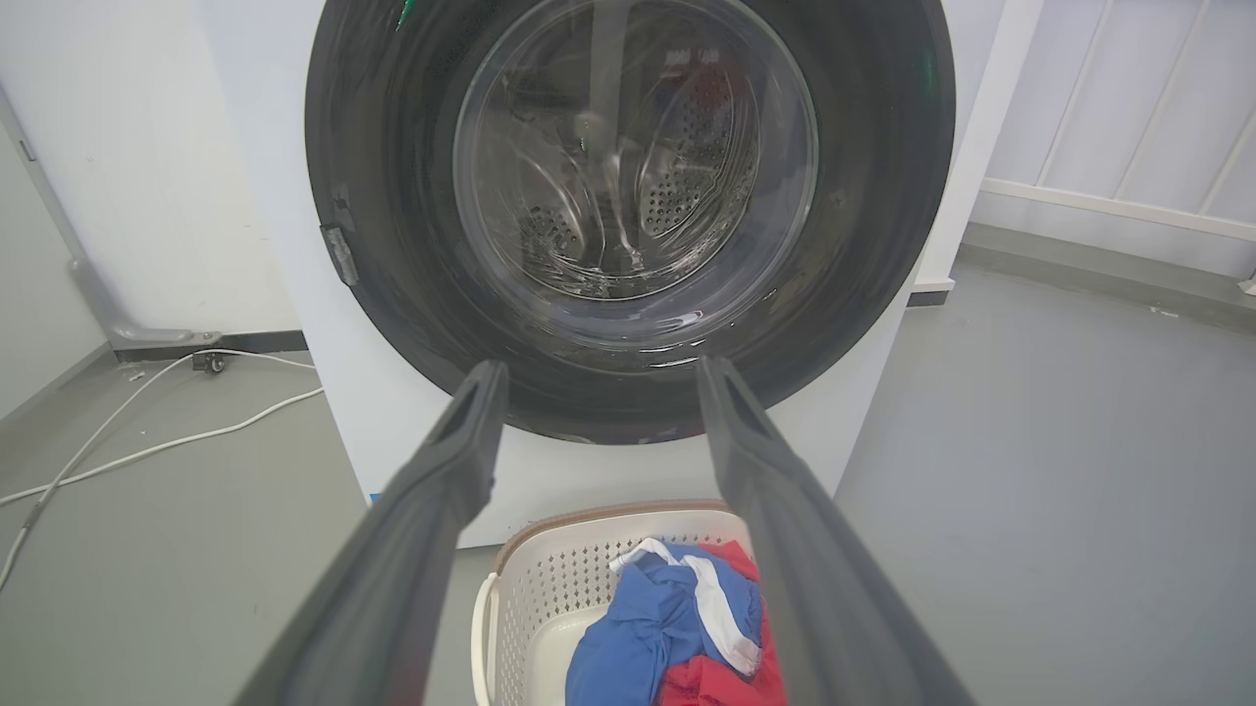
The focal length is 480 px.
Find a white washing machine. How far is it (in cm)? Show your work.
Pixel: (603, 189)
Opposite edges: (285, 273), (912, 273)
Size in the image = 912 - 285 = 627 px
Physical size ~ 53.8 cm
Distance = focal length * physical size / size in the image = 480 * 53.8 / 627 = 41.2 cm
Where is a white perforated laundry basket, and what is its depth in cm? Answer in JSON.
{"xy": [547, 591], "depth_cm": 53.9}
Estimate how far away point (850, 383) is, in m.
0.56
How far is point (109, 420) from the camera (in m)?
0.87
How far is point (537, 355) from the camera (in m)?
0.45
